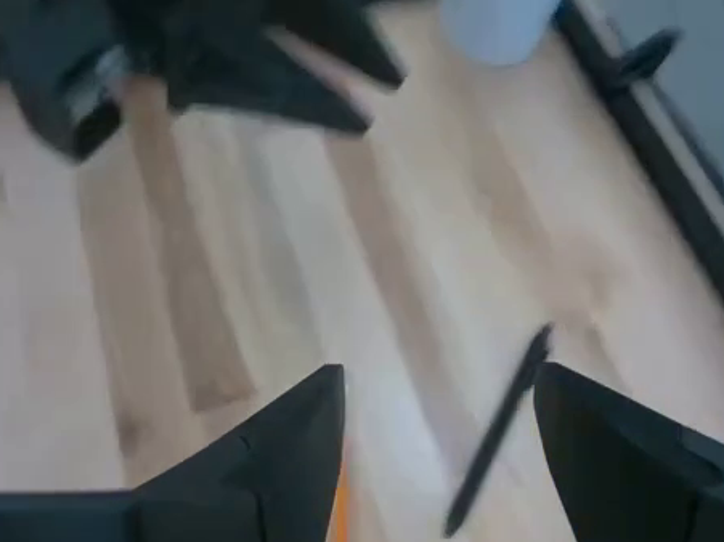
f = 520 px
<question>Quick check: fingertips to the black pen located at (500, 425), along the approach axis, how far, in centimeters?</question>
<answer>17.3cm</answer>
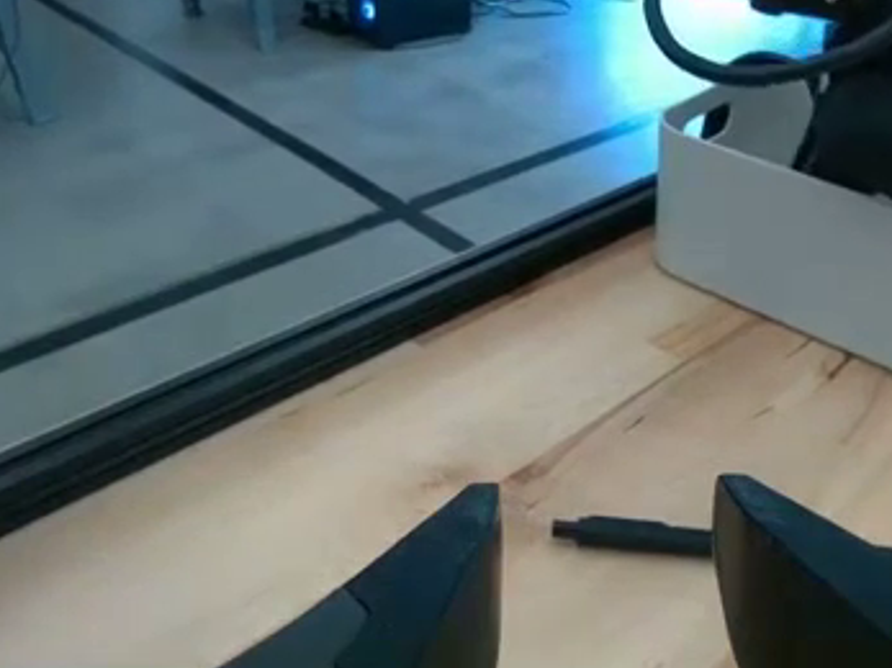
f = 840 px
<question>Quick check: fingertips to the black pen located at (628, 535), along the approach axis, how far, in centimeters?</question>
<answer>16.2cm</answer>
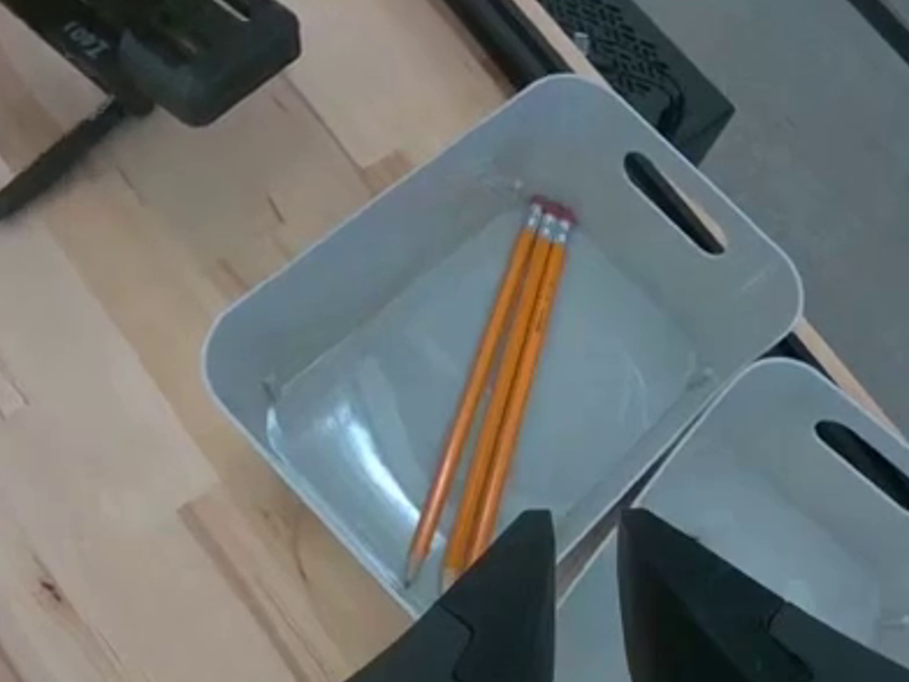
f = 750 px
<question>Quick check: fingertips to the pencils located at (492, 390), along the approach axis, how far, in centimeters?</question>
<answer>22.0cm</answer>
